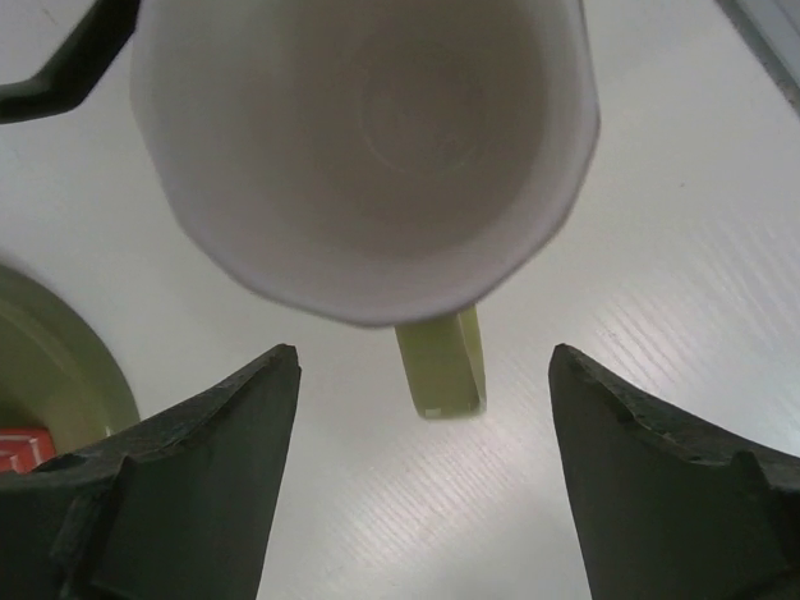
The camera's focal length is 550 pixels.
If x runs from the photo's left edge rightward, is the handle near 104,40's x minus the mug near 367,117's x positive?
no
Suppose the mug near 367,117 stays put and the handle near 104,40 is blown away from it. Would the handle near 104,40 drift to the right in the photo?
no
